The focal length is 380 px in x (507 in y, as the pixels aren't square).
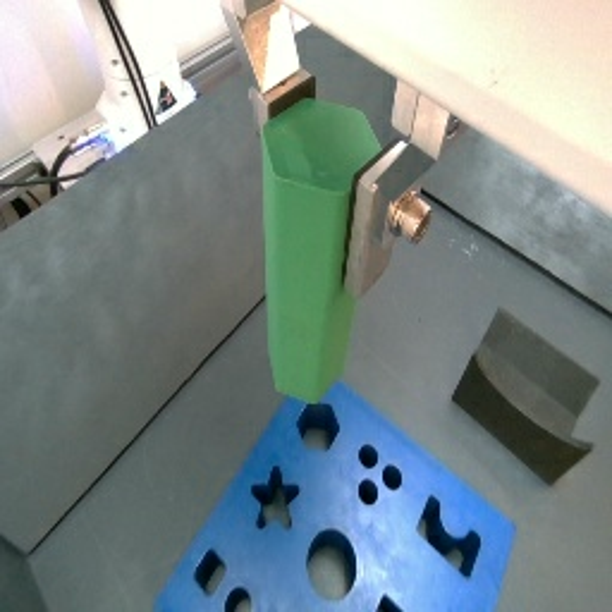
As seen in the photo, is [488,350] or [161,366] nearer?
[161,366]

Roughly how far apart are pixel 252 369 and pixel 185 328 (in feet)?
0.30

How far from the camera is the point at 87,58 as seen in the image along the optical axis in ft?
2.47

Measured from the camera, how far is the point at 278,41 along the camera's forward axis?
0.416ft

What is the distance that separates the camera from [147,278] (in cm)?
43.2

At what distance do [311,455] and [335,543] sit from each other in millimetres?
67

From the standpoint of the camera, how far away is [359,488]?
0.36m

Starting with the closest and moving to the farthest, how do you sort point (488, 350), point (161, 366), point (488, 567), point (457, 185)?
point (488, 567) < point (161, 366) < point (488, 350) < point (457, 185)

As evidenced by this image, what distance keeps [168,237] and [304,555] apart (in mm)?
301

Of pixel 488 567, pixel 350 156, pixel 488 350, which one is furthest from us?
pixel 488 350

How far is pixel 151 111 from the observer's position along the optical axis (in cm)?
54.3

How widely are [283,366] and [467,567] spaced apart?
27.1cm

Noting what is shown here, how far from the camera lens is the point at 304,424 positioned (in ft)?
1.35

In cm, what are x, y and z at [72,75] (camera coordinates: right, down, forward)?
(-45.3, -35.2, 74.4)

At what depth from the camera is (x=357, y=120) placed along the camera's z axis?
134 mm

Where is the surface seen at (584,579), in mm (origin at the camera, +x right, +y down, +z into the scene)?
(276, 196, 359)

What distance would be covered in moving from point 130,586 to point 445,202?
1.876ft

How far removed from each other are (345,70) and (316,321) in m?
0.53

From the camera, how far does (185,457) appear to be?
420 mm

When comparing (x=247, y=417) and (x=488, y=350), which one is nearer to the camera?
(x=247, y=417)

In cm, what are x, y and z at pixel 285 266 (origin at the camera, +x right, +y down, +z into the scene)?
(-0.5, -1.2, 14.4)

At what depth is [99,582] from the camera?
0.36 metres
